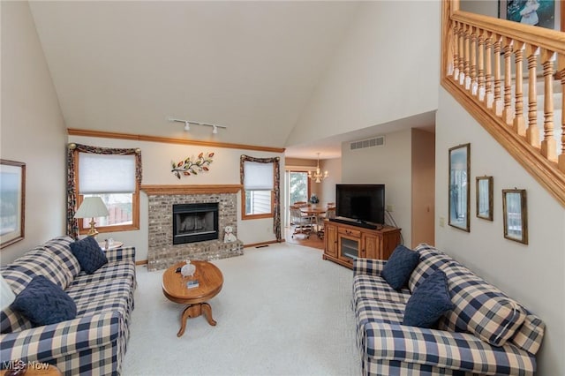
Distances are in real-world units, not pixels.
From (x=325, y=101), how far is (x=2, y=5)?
420 centimetres

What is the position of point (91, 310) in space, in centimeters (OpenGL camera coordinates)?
(-167, -107, -206)

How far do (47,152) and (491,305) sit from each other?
4.91m

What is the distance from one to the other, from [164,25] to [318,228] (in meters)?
5.95

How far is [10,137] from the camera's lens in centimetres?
223

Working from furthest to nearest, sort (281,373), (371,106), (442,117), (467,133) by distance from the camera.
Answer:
(371,106)
(442,117)
(467,133)
(281,373)

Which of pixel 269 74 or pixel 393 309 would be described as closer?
pixel 393 309

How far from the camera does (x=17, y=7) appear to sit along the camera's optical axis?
93.1 inches

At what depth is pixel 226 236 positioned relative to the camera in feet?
17.6

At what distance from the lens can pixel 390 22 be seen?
3311mm

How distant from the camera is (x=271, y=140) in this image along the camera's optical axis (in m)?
5.91

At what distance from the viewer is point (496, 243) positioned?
1.91 meters

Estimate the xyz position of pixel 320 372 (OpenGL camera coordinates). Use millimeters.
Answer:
(316, -1521, -1939)

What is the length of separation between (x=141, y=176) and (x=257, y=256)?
2.82m

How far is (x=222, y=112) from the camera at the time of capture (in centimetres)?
471

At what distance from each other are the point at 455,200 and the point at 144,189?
198 inches

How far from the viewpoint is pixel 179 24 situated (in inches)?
127

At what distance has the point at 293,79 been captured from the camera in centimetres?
448

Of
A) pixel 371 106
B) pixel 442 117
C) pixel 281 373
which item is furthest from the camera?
pixel 371 106

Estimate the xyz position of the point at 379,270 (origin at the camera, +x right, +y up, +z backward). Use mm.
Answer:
(1160, -991, -2830)

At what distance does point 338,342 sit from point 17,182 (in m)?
3.54

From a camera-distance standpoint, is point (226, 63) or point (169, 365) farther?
point (226, 63)

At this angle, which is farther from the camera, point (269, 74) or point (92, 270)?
point (269, 74)
